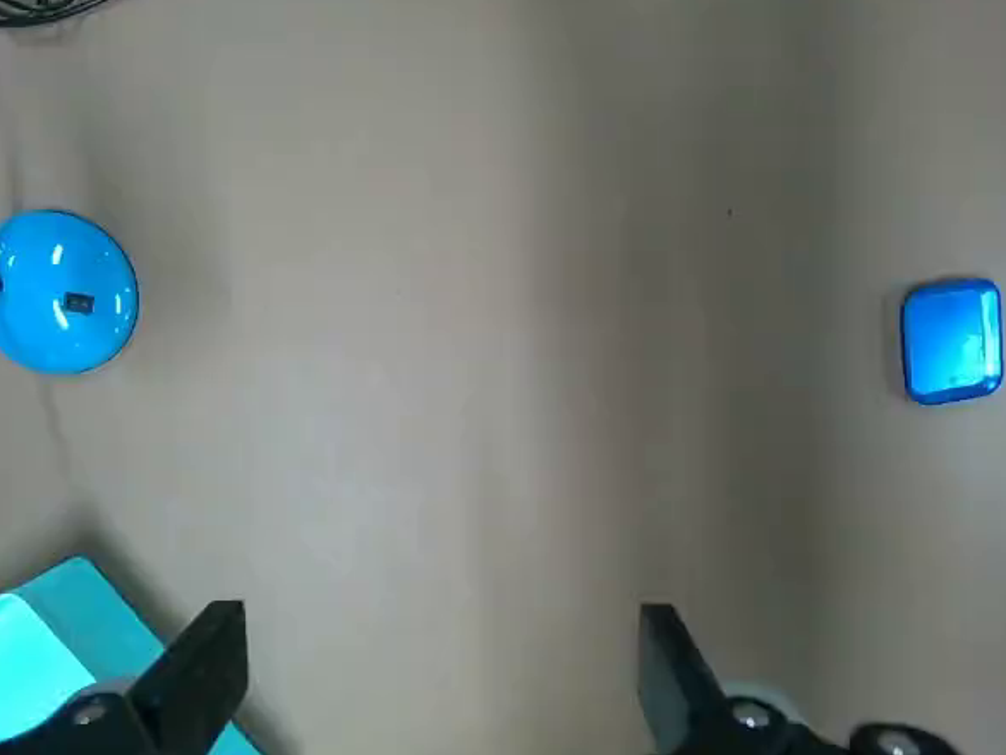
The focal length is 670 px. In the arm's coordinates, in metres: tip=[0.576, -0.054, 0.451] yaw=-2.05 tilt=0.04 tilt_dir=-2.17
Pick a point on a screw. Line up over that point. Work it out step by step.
Screw: pixel (896, 743)
Where the gripper would land: (459, 387)
Gap right in the image: about 0.062 m
Gap up in the image: about 0.012 m (as if seen from straight overhead; perspective puts the point's pixel below the landing spot)
Image right, in the arm's axes = (cos(yaw), sin(yaw)) = (cos(-2.05), sin(-2.05)) = (-0.461, -0.887)
Image up, in the arm's axes = (-sin(yaw), cos(yaw)) = (0.887, -0.461)
Move = gap right * image right + gap up * image up = 0.062 * (-0.461, -0.887) + 0.012 * (0.887, -0.461) = (-0.018, -0.061) m
Goal = tip + move = (0.576, -0.054) + (-0.018, -0.061) = (0.558, -0.115) m
Distance to move = sqrt((-0.018)^2 + (-0.061)^2) = 0.064 m
Lined up to begin with (within 0.02 m)? 0.064 >= 0.02, so no
